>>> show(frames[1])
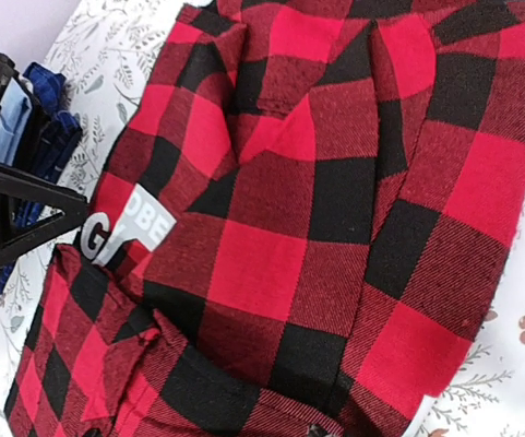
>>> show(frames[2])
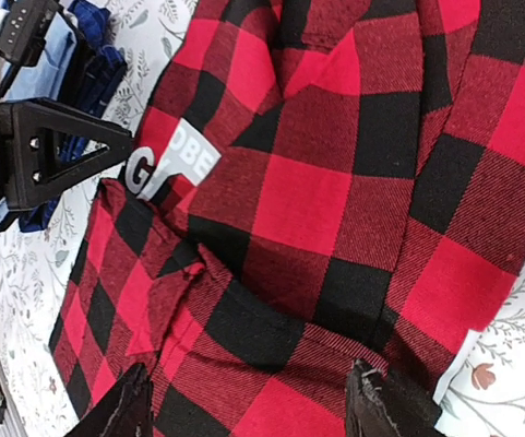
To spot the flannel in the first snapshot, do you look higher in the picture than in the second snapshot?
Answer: no
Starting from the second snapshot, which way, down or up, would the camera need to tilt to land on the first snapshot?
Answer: up
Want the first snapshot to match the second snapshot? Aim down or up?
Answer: down
